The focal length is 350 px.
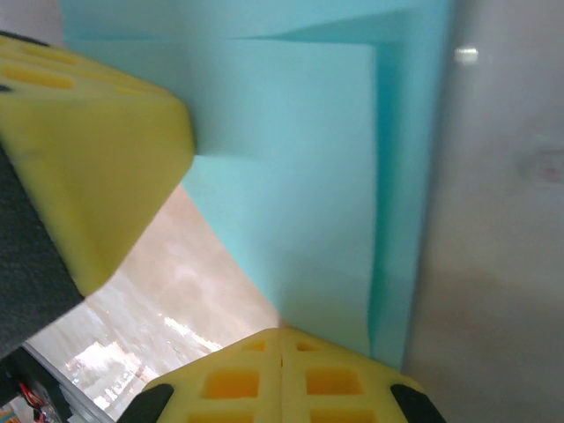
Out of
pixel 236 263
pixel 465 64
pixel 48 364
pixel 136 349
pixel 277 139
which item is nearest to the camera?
pixel 465 64

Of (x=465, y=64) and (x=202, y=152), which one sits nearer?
(x=465, y=64)

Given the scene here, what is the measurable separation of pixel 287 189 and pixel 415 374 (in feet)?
0.156

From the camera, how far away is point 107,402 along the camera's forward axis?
0.234 meters

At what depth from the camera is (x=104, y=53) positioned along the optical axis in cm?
8.7

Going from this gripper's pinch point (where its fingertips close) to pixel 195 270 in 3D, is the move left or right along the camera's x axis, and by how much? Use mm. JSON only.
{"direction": "left", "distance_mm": 27}

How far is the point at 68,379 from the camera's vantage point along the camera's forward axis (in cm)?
27.8

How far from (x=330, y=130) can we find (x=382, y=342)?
0.152 feet

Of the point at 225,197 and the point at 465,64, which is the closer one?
the point at 465,64

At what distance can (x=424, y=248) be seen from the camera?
0.060 m

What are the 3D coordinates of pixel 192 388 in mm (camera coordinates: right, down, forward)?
(-16, 31, 62)

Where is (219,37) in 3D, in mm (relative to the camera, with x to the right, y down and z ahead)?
(-12, -34, 67)

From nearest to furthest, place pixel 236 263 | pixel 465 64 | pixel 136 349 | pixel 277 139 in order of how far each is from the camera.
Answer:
pixel 465 64 < pixel 277 139 < pixel 236 263 < pixel 136 349

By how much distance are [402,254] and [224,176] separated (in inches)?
1.70

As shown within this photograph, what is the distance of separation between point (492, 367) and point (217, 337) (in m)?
0.080

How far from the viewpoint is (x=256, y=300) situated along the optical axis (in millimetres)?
94

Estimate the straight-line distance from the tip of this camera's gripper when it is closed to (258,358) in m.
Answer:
0.022

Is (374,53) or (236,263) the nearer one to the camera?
(374,53)

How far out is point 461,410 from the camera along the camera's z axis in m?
0.070

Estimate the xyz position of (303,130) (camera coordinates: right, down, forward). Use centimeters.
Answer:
(0.4, -1.6, 6.5)

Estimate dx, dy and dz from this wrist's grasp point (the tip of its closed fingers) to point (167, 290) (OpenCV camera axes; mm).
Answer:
(-41, -9, 27)

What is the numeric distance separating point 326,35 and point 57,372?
0.346m

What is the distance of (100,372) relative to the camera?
8.43 inches

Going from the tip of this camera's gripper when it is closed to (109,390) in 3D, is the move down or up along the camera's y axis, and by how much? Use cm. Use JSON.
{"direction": "down", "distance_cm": 7.6}

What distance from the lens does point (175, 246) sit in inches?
4.17

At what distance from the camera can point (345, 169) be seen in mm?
63

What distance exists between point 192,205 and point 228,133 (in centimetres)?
2.7
